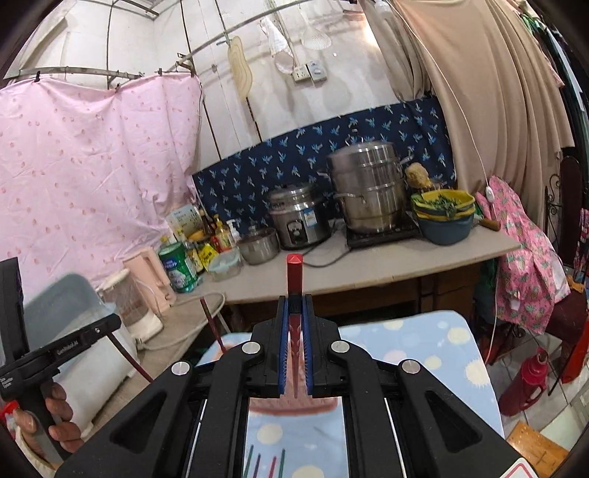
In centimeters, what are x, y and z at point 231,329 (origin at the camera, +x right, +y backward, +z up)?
(-26.8, -87.6, -34.0)

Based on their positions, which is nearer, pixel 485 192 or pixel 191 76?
pixel 485 192

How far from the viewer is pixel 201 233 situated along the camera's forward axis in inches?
47.09

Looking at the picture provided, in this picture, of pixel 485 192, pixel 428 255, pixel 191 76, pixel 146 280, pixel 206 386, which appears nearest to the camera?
pixel 206 386

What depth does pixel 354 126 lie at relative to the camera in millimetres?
980

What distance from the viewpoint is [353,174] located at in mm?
747

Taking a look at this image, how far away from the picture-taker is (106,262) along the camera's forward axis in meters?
0.661

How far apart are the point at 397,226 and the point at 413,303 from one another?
1.051 feet

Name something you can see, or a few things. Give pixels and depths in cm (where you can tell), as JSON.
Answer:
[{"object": "bright red lacquered chopstick", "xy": [294, 279]}, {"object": "pink perforated plastic utensil holder", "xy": [294, 404], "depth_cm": 33.2}]

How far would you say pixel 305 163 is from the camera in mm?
1108

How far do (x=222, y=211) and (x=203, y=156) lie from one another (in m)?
0.393

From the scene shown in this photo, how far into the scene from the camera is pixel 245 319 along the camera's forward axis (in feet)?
3.168

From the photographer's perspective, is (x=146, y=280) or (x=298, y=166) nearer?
(x=146, y=280)

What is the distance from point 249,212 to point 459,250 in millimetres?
1096

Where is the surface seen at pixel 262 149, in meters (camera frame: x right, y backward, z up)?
(-0.177, -1.114, 0.514)

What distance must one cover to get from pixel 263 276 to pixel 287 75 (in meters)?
1.098

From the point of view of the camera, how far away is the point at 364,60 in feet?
2.974

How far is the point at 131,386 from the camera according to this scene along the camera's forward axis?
1.287ft
